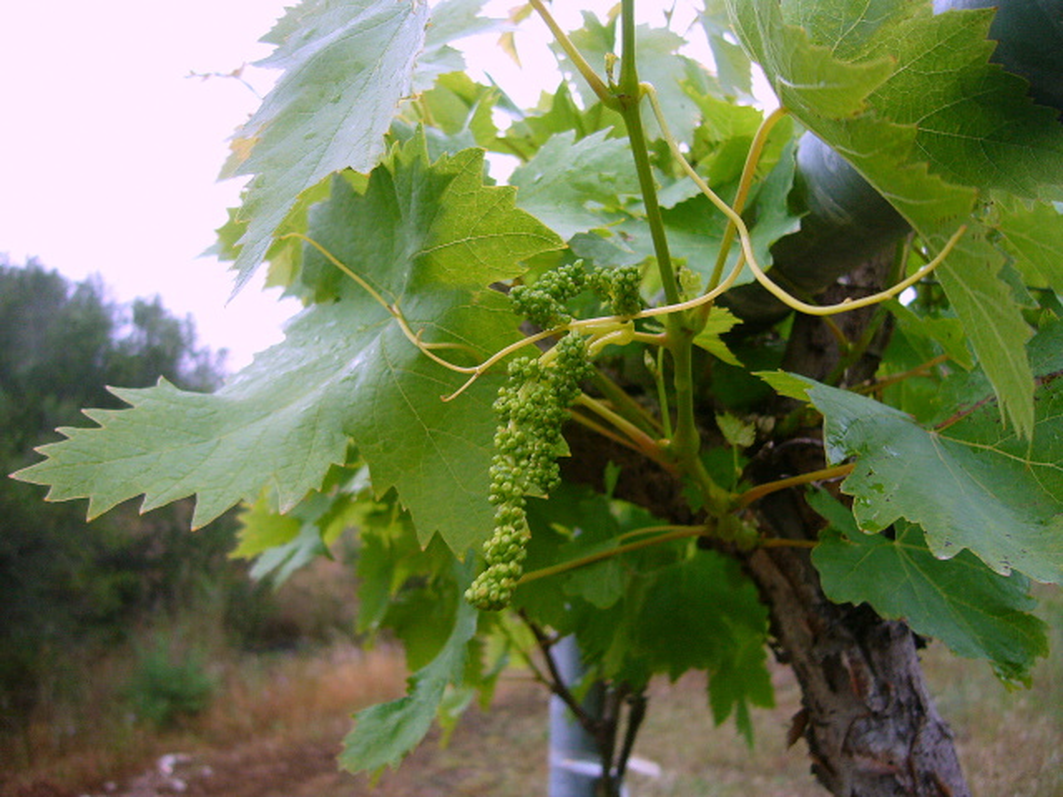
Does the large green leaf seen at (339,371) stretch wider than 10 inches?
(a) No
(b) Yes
(a) No
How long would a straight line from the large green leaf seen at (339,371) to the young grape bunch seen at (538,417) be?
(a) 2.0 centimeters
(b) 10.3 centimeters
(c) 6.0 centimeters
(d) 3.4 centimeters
(b) 10.3 centimeters
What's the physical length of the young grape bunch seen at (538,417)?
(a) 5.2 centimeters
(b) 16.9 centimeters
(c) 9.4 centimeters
(c) 9.4 centimeters
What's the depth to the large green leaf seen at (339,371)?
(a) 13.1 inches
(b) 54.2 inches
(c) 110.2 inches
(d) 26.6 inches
(a) 13.1 inches
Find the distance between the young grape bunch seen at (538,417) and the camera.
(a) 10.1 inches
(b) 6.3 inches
(a) 10.1 inches
